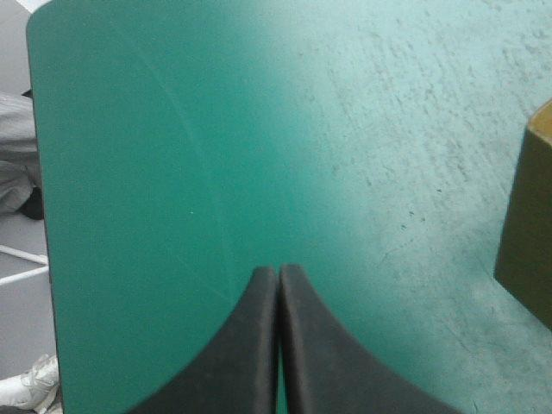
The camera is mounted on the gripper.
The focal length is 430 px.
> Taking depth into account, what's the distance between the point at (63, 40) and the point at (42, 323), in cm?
Roughly 118.3 cm.
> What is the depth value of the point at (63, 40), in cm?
It's 53.7 cm away.
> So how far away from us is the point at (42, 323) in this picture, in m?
It's roughly 1.410 m from the lens.
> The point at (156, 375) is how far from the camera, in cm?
It's roughly 38.7 cm from the lens.
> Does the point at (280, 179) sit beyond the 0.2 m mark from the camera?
Yep
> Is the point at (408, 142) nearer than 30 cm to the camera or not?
Nope
